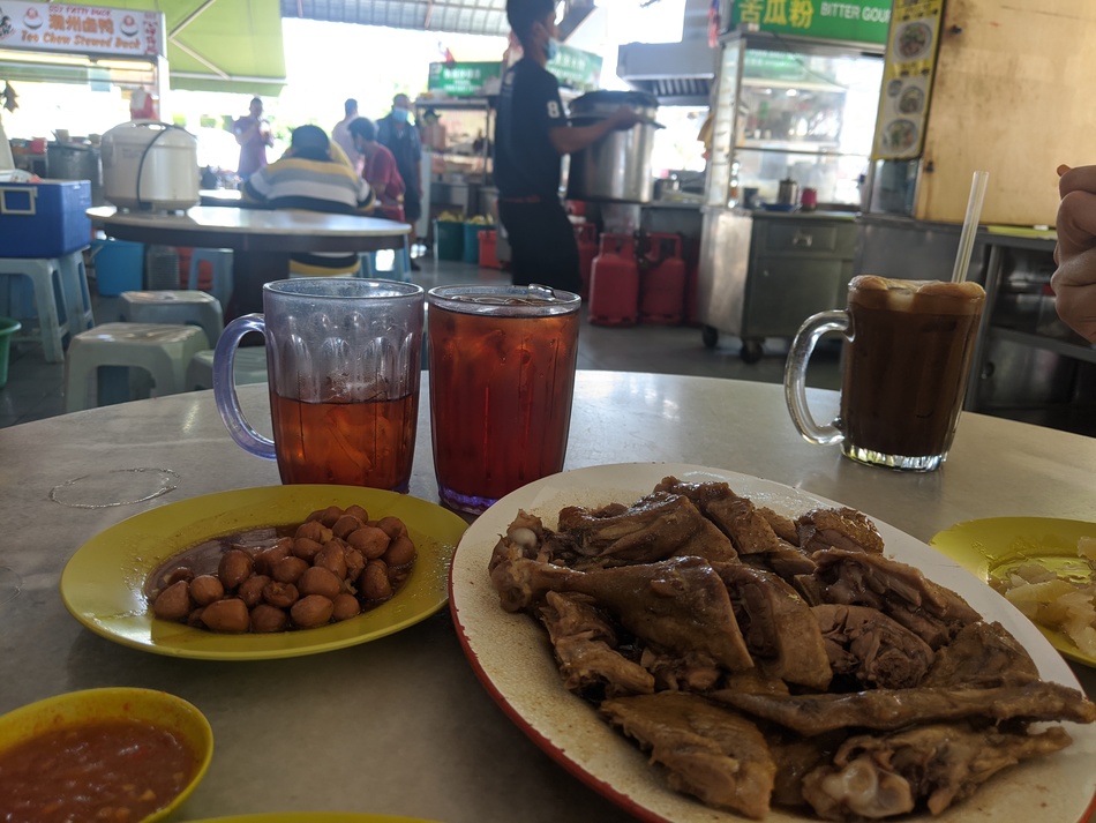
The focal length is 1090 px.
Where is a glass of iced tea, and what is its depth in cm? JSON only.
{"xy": [498, 387], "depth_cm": 64.3}
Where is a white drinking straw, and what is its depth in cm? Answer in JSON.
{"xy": [970, 226], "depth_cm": 76.5}
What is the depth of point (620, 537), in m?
0.541
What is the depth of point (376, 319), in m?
0.633
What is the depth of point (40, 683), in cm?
49.0
